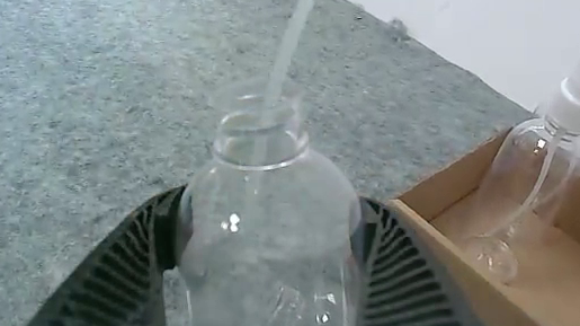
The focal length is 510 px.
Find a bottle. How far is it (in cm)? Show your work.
Pixel: (268, 214)
Edges: (177, 226), (359, 226)
Apparent span = 359 − 177 = 182 px
Physical span ≈ 4.2 cm
Distance from the camera = focal length × physical span / apparent span = 510 × 4.2 / 182 = 11.8 cm
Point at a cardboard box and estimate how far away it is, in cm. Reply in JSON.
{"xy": [563, 313], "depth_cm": 30.9}
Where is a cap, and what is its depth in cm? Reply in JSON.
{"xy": [577, 107], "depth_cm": 27.6}
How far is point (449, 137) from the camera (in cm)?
44.9
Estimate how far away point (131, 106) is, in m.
0.376
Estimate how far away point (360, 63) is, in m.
0.520
